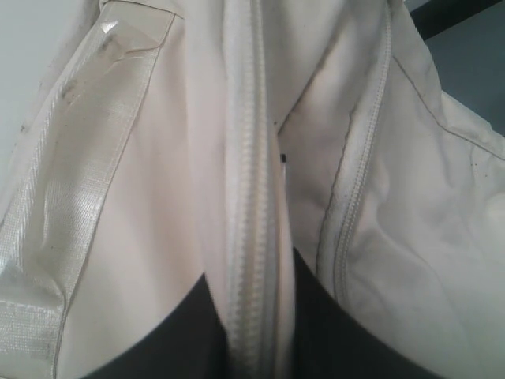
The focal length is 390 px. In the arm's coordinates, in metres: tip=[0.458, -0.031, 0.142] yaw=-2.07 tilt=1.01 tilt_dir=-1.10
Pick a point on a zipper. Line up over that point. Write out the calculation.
Zipper: pixel (253, 198)
Going straight down, the gripper lands at: (130, 298)
Gap right in the picture ~ -0.025 m, after correcting for the viewing angle (in raw pixels, the point is right of the landing spot)
Gap up in the picture ~ 0.012 m
Picture right, in the arm's axes = (cos(yaw), sin(yaw)) = (cos(-2.07), sin(-2.07)) = (-0.479, -0.878)
Picture up, in the arm's axes = (-sin(yaw), cos(yaw)) = (0.878, -0.479)
Move = gap right * picture right + gap up * picture up = -0.025 * (-0.479, -0.878) + 0.012 * (0.878, -0.479) = (0.023, 0.016) m
New position = tip + move = (0.458, -0.031) + (0.023, 0.016) = (0.481, -0.015) m
Length of the move = sqrt(0.023**2 + 0.016**2) = 0.028 m
Lined up to begin with (within 0.02 m)? 0.028 >= 0.02, so no
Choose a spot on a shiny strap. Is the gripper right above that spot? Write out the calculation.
Shiny strap: pixel (70, 198)
Going straight down, the gripper lands at: (130, 298)
Gap right in the picture ~ -0.028 m
Gap up in the picture ~ 0.046 m
Picture right, in the arm's axes = (cos(yaw), sin(yaw)) = (cos(-2.07), sin(-2.07)) = (-0.479, -0.878)
Picture up, in the arm's axes = (-sin(yaw), cos(yaw)) = (0.878, -0.479)
Move = gap right * picture right + gap up * picture up = -0.028 * (-0.479, -0.878) + 0.046 * (0.878, -0.479) = (0.054, 0.003) m
New position = tip + move = (0.458, -0.031) + (0.054, 0.003) = (0.512, -0.028) m
Length of the move = sqrt(0.054**2 + 0.003**2) = 0.054 m
Lined up (within 0.02 m)? 0.054 >= 0.02, so no
